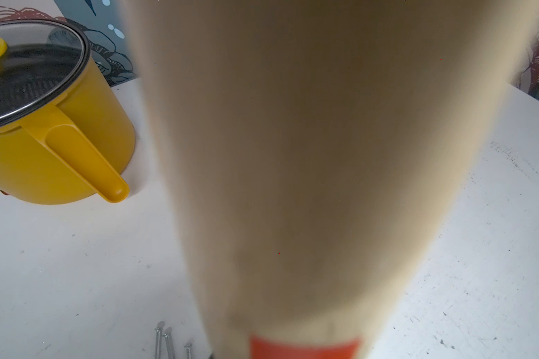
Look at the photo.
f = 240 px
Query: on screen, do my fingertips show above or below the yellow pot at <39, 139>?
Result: below
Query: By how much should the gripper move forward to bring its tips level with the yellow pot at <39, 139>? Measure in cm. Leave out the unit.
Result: 12.9
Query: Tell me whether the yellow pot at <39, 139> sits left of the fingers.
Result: yes
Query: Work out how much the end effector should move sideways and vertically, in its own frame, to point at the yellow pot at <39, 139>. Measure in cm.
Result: left: 19.8, up: 4.2
